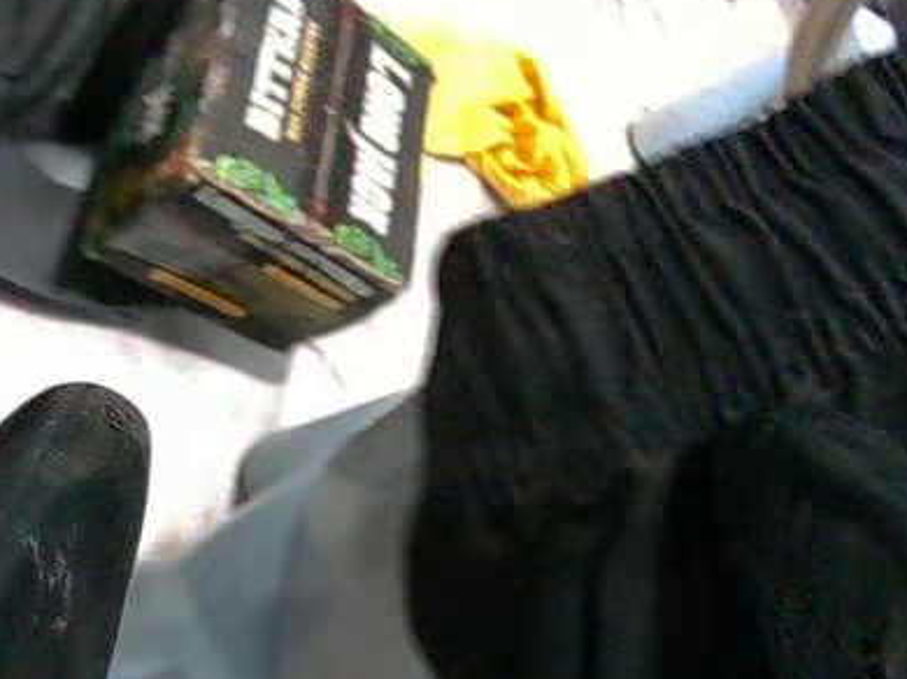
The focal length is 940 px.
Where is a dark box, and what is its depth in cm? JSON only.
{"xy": [254, 189], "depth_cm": 63.9}
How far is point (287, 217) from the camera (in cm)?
65.1
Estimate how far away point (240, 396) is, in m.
0.79
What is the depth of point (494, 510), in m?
0.11
